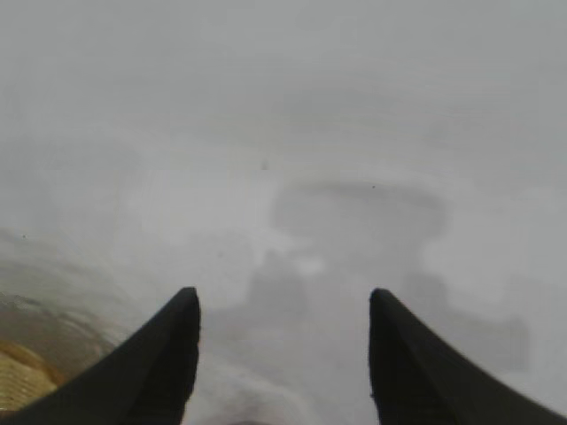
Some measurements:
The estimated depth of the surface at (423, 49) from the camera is 0.23 m.
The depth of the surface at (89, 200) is 0.25 m.
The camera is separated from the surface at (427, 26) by 0.23 m.
